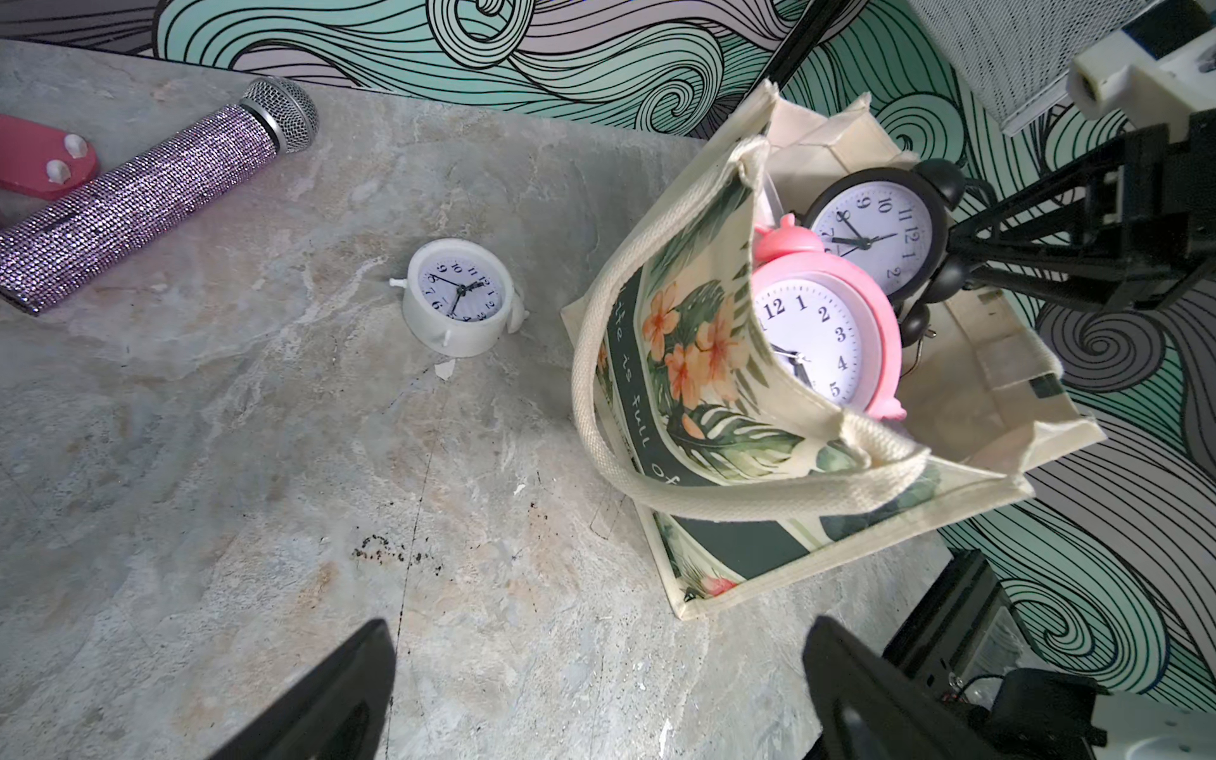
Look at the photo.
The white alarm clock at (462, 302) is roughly 0.093m across.
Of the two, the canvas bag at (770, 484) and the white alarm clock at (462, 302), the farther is the white alarm clock.
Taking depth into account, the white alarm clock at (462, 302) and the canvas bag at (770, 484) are 0.270m apart.
